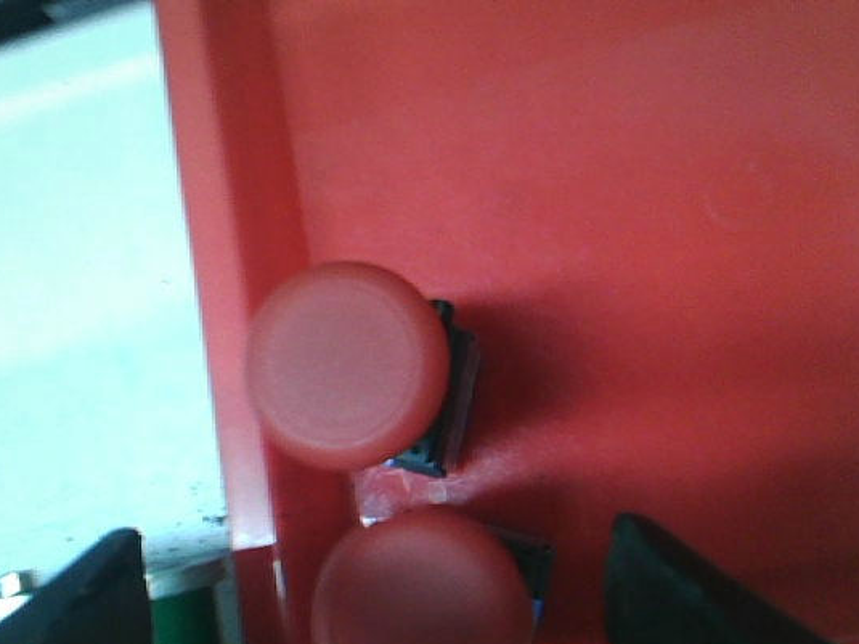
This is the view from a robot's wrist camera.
I'd like to know the vertical offset, gripper frame, from my fingers' line to the red button seen at (347, 341).
up: 1.0 inches
How far does the hand need to go straight ahead to be even with the red tray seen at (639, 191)?
around 4.5 inches
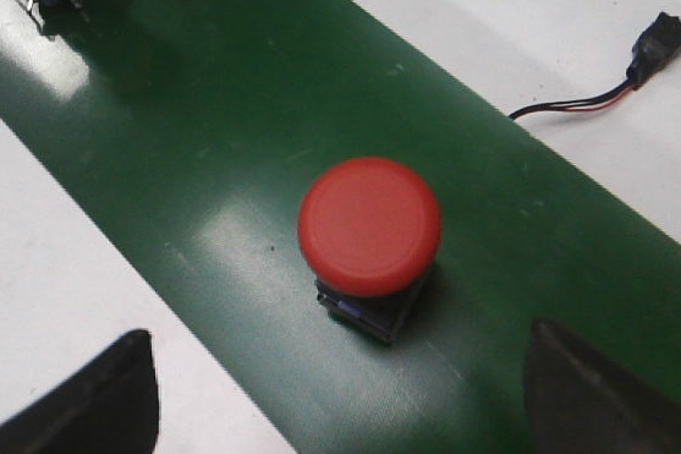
I'd like to know the vertical offset, gripper frame, from my fingers' line to the red button.
up: 0.3 inches
How far does the hand need to go straight ahead to be even with the red button?
around 2.3 inches
